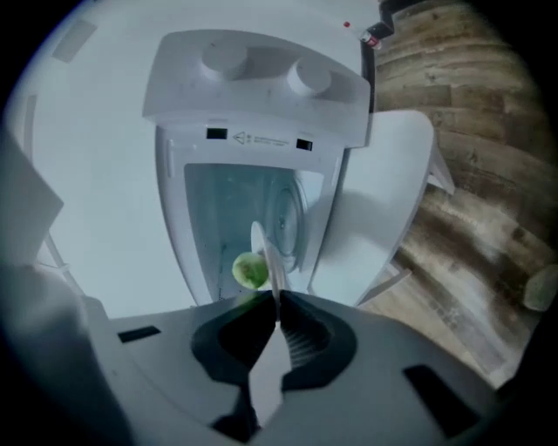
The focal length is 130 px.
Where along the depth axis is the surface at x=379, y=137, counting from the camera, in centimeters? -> 12.6 cm
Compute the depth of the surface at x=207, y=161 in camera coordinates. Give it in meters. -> 0.123 m
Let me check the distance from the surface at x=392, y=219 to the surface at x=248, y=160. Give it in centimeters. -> 17.9 cm
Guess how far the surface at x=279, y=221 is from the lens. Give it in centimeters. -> 34.7 cm
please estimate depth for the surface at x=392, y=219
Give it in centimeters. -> 12.5 cm
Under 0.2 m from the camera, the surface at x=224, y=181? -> No
